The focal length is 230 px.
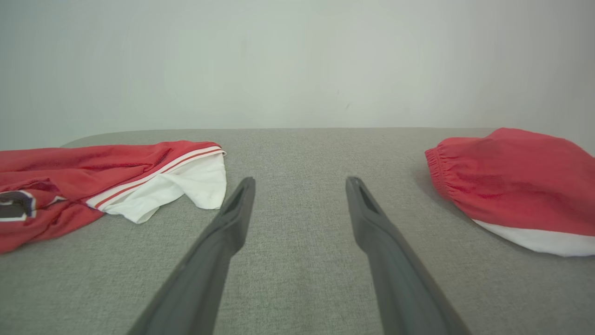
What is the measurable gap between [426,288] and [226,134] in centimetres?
41.1

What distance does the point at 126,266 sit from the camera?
0.188 meters

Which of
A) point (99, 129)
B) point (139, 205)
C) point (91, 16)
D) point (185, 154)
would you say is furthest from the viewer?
point (99, 129)

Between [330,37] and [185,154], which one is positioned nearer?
[185,154]

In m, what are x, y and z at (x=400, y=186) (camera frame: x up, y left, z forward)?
(-0.010, -0.134, 0.289)

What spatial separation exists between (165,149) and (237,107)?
1.047 ft

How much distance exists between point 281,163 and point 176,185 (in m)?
0.137

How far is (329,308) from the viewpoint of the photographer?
17.3 cm

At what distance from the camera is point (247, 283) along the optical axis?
18.4 centimetres

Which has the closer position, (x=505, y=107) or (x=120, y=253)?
(x=120, y=253)

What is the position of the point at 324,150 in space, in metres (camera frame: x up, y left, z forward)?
(0.047, -0.044, 0.366)

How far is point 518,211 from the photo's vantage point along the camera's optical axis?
0.722 ft

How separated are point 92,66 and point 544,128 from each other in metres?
1.404

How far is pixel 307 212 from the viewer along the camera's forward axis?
0.244 metres

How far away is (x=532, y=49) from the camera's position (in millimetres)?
611

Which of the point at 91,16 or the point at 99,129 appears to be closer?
the point at 91,16

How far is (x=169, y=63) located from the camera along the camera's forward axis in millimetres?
515

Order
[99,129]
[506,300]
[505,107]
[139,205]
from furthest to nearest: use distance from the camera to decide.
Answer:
[505,107] → [99,129] → [139,205] → [506,300]

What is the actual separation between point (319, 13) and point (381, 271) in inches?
23.45

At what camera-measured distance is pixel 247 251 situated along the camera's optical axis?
0.675ft

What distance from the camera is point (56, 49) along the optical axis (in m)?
0.460

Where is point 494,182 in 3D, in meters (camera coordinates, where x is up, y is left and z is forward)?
(-0.003, -0.207, 0.228)

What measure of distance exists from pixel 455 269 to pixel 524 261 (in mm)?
80
